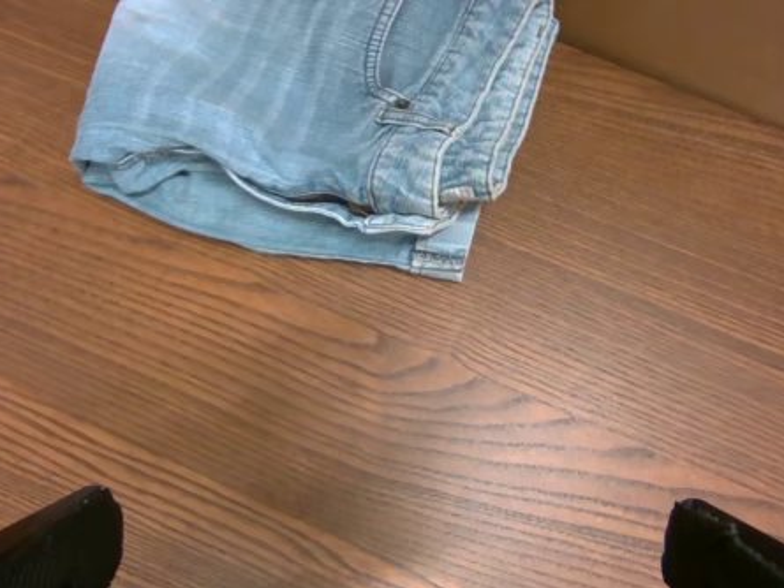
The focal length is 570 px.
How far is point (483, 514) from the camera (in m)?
0.34
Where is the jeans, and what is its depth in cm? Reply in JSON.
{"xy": [302, 124], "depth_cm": 34.0}
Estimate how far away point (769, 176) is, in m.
0.41
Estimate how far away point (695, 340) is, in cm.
37.4
